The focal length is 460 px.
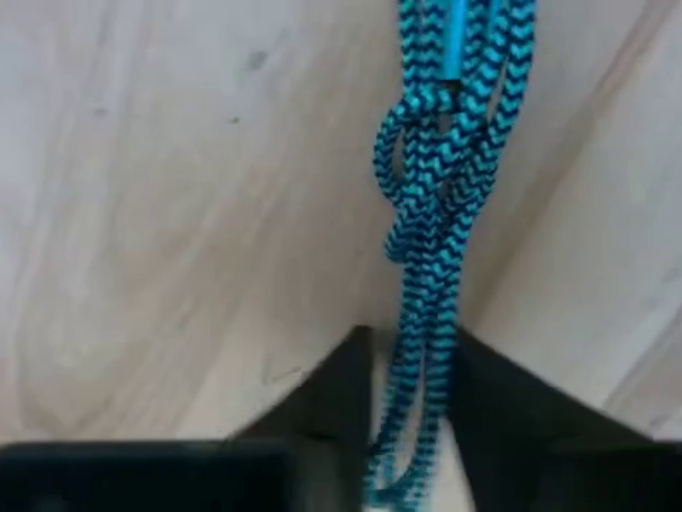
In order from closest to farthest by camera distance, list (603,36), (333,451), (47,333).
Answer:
(333,451), (603,36), (47,333)

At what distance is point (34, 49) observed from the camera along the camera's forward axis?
0.081 meters

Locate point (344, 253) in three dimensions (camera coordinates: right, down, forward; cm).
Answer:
(0.1, 0.0, 9.0)

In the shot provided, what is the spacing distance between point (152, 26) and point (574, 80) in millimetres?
74

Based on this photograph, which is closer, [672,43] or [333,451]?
[333,451]

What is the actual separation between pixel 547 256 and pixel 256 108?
0.208 feet

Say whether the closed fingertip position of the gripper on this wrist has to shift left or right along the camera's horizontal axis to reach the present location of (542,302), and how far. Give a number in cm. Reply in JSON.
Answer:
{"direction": "right", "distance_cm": 2.7}

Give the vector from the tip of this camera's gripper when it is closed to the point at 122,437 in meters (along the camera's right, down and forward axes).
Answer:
(-0.066, 0.022, 0.000)

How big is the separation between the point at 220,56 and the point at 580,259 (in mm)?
79

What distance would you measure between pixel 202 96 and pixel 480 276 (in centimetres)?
6.3

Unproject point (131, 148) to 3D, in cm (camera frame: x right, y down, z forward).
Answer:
(-3.8, -2.0, 8.6)

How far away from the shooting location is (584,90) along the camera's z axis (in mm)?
80

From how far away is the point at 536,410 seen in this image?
0.065 metres

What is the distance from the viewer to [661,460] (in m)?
0.036

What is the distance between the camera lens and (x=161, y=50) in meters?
0.080

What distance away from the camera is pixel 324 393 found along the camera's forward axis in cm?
7.1

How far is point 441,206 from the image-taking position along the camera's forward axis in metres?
0.080

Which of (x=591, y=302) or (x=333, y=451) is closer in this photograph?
(x=333, y=451)

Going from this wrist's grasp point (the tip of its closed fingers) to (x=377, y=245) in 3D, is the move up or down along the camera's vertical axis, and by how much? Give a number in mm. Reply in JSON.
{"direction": "up", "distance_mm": 22}

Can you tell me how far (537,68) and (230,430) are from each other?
98mm

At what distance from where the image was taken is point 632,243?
0.294 feet

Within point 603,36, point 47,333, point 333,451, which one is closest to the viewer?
point 333,451

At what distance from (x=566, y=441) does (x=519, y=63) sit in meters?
0.057

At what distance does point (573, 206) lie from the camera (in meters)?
0.088

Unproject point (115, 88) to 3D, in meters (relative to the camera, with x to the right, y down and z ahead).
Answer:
(-0.040, -0.029, 0.083)

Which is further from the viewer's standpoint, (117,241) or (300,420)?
(117,241)

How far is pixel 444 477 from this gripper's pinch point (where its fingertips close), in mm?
36
